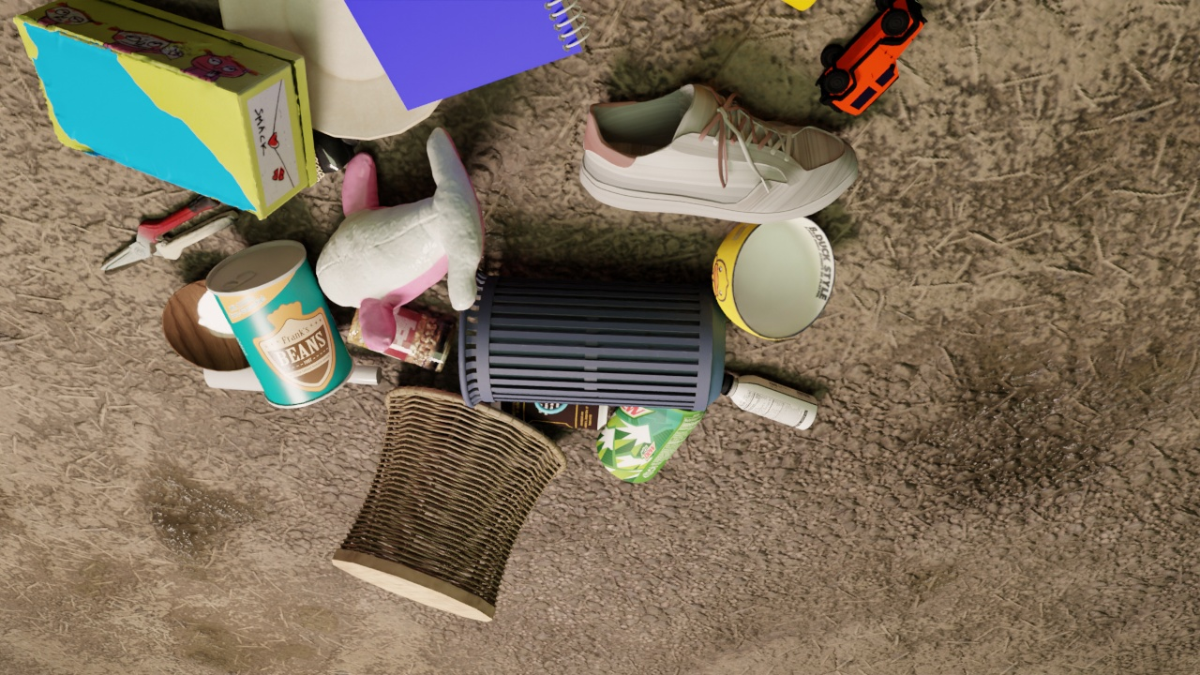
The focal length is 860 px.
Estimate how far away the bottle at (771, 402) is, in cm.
96.9
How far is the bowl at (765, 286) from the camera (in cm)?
80.9
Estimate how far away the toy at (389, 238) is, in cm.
80.7
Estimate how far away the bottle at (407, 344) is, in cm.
93.3
